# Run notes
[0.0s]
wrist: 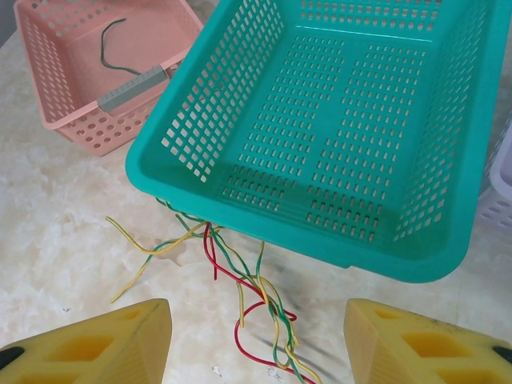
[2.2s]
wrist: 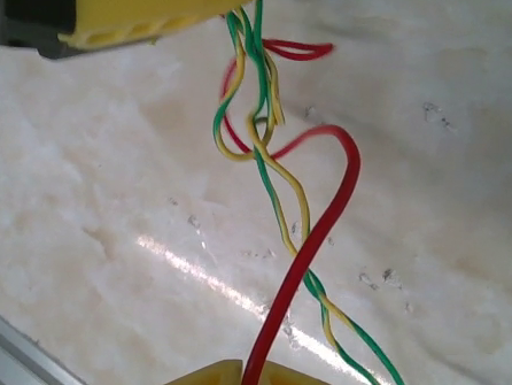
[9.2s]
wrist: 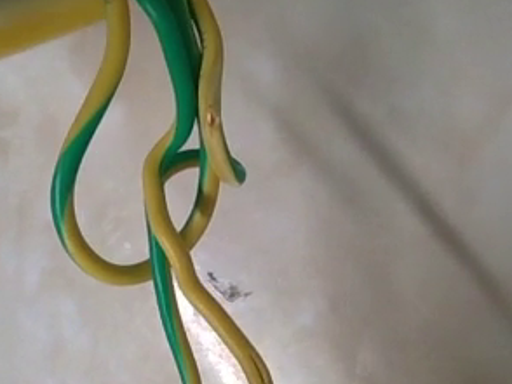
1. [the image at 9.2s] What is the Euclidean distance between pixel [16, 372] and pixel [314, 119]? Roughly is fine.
Roughly 9 cm in a straight line.
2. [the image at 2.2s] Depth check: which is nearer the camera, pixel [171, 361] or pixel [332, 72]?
Pixel [332, 72] is nearer the lens.
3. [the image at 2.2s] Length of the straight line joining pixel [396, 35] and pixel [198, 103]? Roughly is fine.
About 10 cm apart.
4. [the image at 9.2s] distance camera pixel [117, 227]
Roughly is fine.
The camera is 15 cm from pixel [117, 227].
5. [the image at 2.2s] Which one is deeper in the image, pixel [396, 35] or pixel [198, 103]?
Pixel [198, 103] sits farther back.
